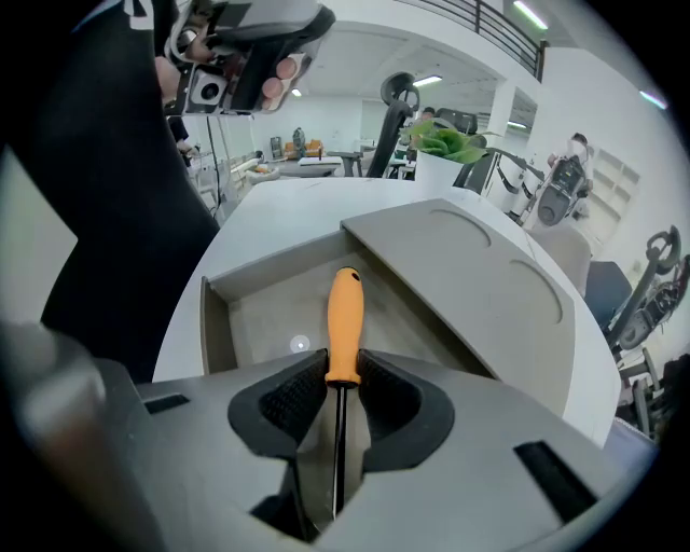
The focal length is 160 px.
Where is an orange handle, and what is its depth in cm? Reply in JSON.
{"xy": [346, 300], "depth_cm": 11.7}
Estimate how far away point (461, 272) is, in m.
0.118
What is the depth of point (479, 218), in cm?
30.1
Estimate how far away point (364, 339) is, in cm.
12.5
